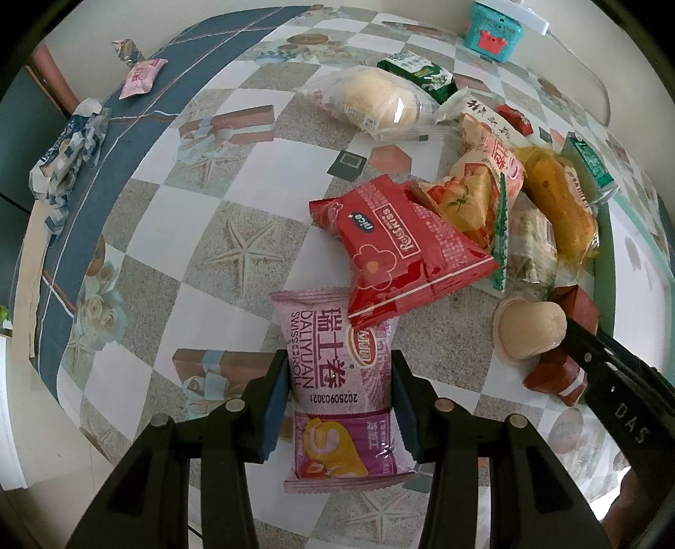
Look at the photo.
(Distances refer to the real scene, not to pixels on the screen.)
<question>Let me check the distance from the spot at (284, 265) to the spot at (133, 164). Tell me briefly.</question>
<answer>19.1 centimeters or so.</answer>
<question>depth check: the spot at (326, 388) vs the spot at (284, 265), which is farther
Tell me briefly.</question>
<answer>The spot at (284, 265) is the more distant one.</answer>
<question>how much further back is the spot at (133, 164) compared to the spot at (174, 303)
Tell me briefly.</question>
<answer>Around 2.5 centimeters deeper.</answer>
